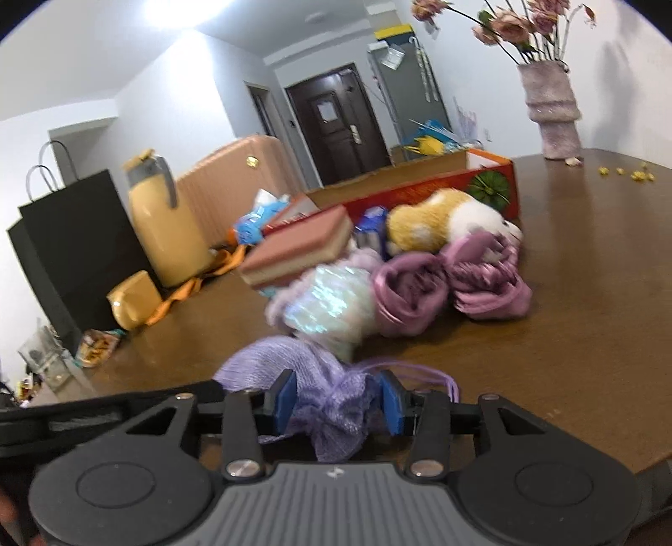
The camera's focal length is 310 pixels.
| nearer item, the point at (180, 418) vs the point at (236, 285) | the point at (180, 418) |
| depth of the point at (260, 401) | 9.7 centimetres |
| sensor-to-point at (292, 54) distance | 352.1 centimetres |
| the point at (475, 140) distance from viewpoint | 185.2 centimetres |
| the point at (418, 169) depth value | 51.5 centimetres |
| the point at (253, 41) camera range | 282.2 centimetres |
